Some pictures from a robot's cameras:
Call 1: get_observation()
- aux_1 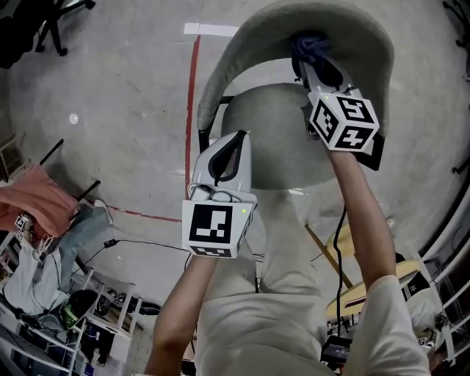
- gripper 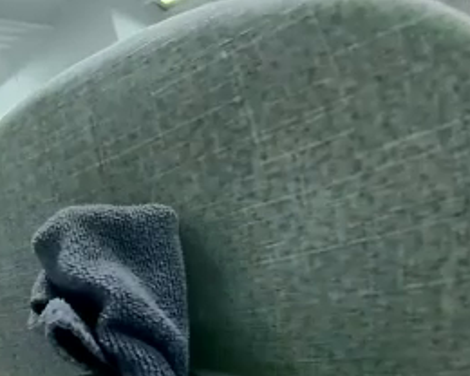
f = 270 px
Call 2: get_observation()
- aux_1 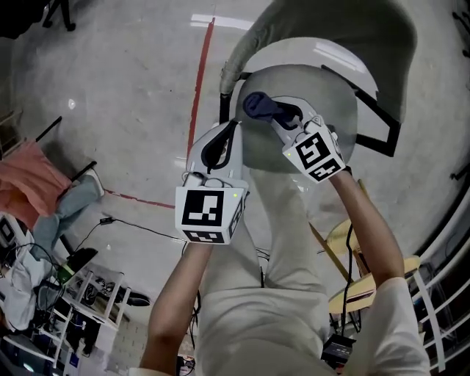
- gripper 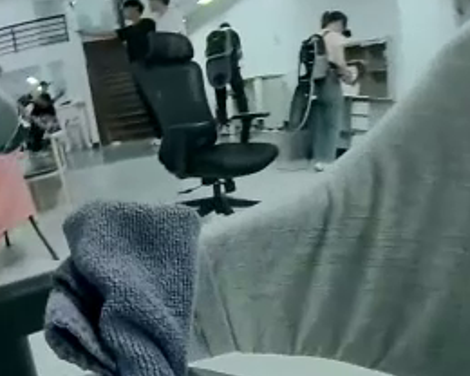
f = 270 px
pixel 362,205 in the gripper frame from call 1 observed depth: 8.2 cm
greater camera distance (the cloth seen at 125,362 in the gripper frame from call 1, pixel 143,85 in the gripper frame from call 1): pixel 143,85 in the gripper frame from call 1
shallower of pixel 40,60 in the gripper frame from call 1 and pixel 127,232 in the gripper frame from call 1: pixel 127,232 in the gripper frame from call 1
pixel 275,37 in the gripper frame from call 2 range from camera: 389.4 cm
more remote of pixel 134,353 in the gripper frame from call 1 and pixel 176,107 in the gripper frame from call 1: pixel 176,107 in the gripper frame from call 1
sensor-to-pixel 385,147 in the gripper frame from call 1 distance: 8.1 cm
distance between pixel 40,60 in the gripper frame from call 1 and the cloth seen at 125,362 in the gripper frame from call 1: 423.6 cm
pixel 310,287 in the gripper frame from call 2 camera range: 18.1 cm
